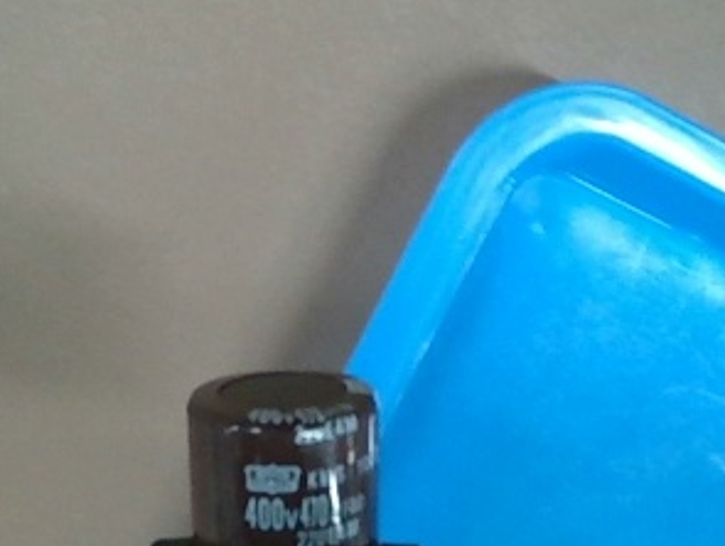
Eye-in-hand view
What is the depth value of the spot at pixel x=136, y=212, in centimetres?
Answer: Close to 25.4 centimetres.
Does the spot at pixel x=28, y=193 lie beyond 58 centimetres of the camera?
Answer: No
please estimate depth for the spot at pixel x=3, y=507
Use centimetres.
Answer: Roughly 26.6 centimetres from the viewpoint.
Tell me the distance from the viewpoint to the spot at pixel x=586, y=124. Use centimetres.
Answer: Somewhere near 22.9 centimetres.
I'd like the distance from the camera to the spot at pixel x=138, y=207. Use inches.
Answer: Roughly 10.0 inches.
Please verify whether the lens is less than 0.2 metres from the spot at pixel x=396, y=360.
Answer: No
